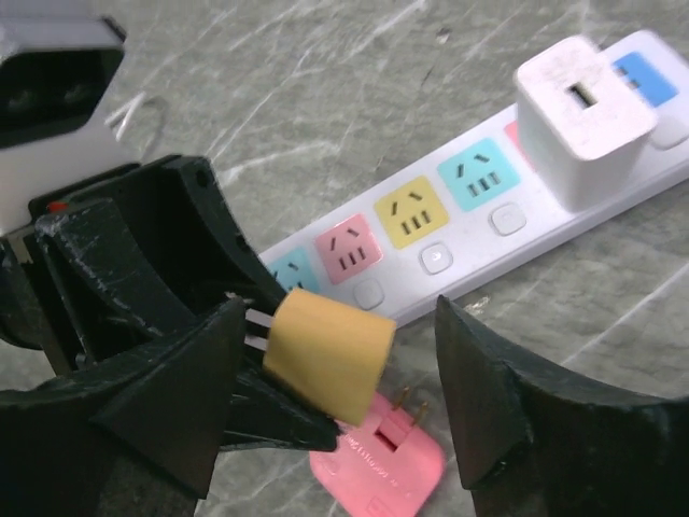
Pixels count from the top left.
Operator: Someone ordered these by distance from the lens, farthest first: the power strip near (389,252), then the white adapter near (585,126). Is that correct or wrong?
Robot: Correct
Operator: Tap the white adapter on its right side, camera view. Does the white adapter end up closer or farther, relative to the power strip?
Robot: Closer
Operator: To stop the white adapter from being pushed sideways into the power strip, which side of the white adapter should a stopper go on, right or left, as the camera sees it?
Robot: Left
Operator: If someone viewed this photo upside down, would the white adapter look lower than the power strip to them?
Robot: Yes
